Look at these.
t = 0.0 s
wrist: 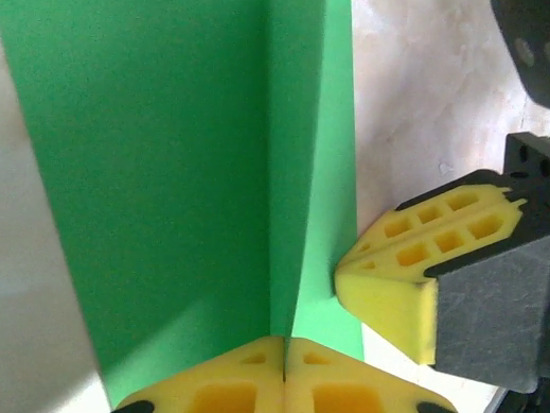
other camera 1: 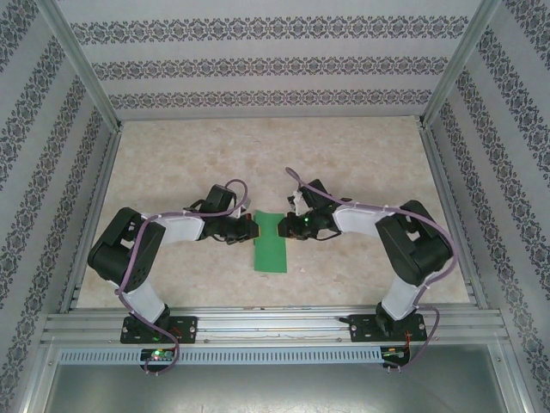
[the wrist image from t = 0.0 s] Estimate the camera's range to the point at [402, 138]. 0.169 m
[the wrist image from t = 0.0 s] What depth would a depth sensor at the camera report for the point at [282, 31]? 0.101 m
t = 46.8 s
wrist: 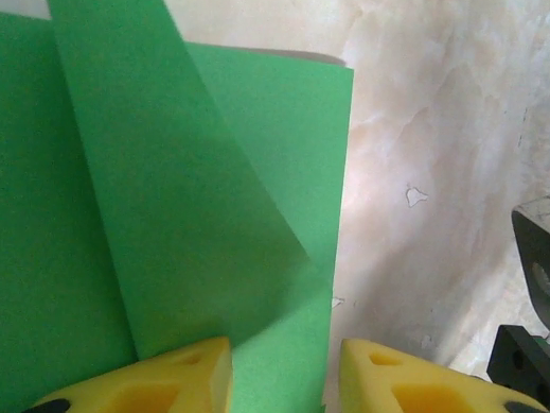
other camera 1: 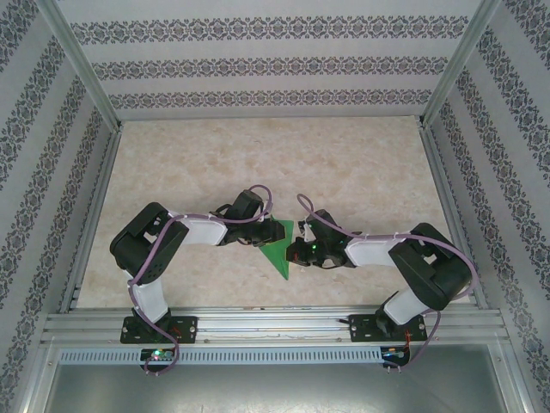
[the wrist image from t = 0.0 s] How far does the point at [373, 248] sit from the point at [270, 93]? 0.067 m
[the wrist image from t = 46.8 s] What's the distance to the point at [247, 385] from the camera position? 0.097 m
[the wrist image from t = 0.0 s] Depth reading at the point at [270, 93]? 0.114 m
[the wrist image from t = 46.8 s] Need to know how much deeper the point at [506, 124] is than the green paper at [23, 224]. 0.143 m
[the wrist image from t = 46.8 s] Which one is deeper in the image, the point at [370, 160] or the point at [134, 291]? The point at [370, 160]
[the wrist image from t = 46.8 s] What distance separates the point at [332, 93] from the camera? 0.101 m
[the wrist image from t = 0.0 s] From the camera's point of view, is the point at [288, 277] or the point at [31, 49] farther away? The point at [288, 277]
